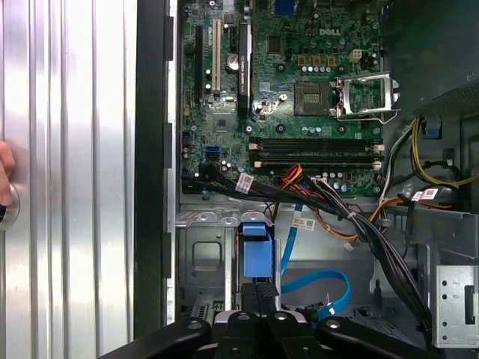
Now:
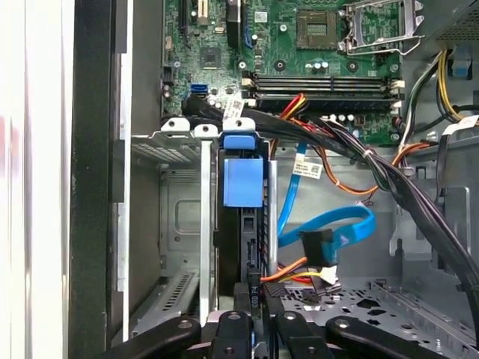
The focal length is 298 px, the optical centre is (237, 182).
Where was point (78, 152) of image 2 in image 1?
[139, 244]
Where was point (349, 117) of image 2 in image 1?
[339, 174]
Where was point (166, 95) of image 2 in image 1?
[185, 156]
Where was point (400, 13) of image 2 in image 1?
[382, 85]
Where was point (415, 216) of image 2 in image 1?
[385, 271]
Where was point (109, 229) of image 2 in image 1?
[161, 298]
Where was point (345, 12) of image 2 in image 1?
[336, 83]
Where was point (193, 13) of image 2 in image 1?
[208, 86]
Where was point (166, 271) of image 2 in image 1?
[185, 301]
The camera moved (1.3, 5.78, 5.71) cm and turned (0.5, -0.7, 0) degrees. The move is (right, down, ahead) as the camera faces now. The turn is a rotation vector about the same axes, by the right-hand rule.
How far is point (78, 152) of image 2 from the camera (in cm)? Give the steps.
Match in image 1: (139, 244)
Lens distortion: small
Without the rotation = (139, 244) rotated by (-0.5, 0.7, 0) degrees = (143, 246)
Parallax in y = 246 - 152 = 94 px
Pixels from centre = 246 - 182 = 64 px
Depth = (focal length * move down - pixels from centre * move ahead) / parallax = (298 * 5.78 - 64 * 5.71) / 94 = (1722.44 - 365.44) / 94 = 1357 / 94 = 14.4 cm
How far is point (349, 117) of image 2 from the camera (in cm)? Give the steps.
Match in image 1: (339, 174)
Lens distortion: small
Without the rotation = (339, 174) rotated by (-0.5, 0.7, 0) degrees = (343, 177)
Parallax in y = 177 - 117 = 60 px
Pixels from centre = 177 - 182 = -5 px
Depth = (focal length * move down - pixels from centre * move ahead) / parallax = (298 * 5.78 - (-5) * 5.71) / 60 = (1722.44 - (-28.55)) / 60 = 1750.99 / 60 = 29.2 cm
